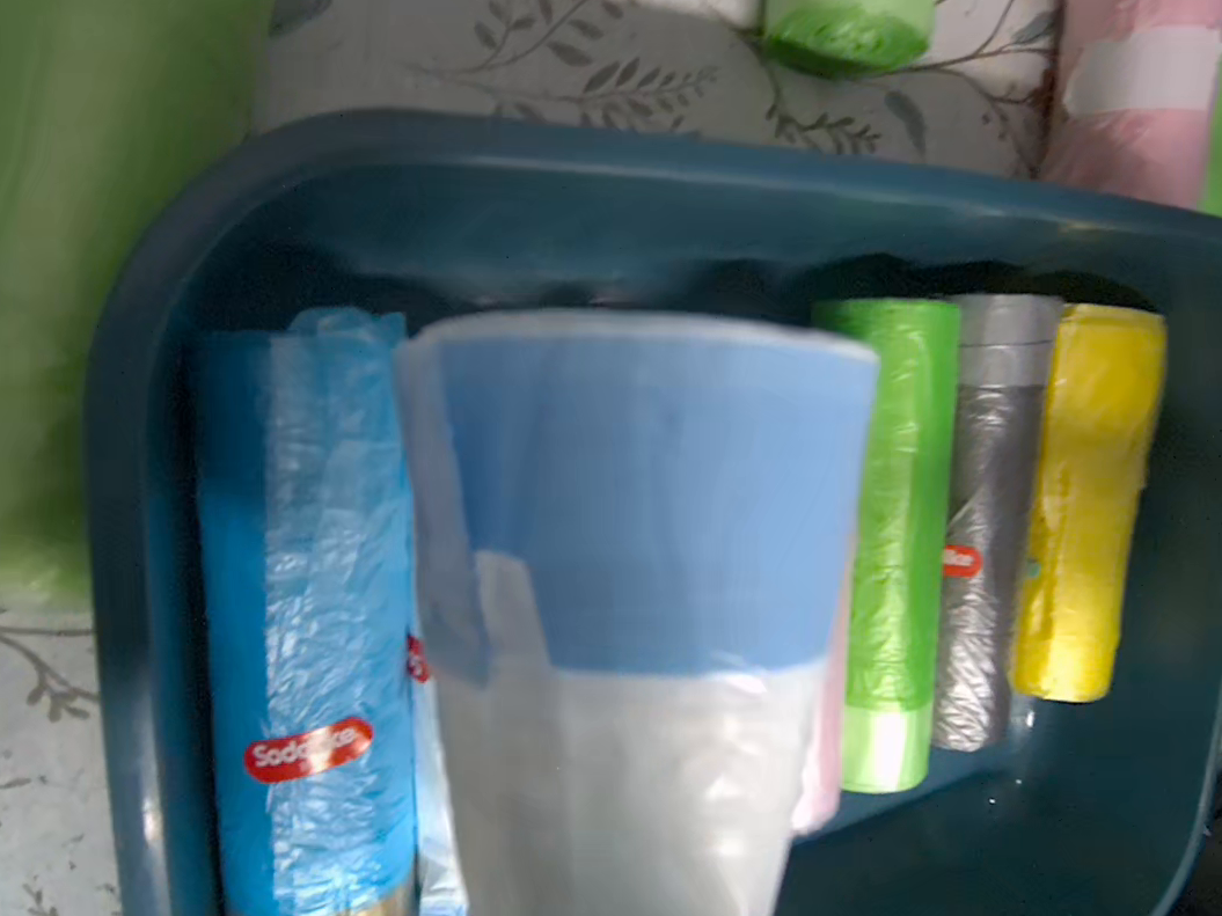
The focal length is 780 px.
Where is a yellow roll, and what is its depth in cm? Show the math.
Pixel: (1111, 354)
Edge pixels: (1050, 698), (1119, 308)
Size in the image = sqrt((1119 - 1050)^2 + (698 - 308)^2) = 396 px
Physical size: about 13.2 cm
Depth = focal length * physical size / size in the image = 780 * 13.2 / 396 = 26.0 cm
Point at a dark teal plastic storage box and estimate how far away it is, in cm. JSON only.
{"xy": [972, 889], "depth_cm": 30.3}
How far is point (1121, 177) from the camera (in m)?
0.268
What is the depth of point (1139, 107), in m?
0.263
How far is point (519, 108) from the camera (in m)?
0.206
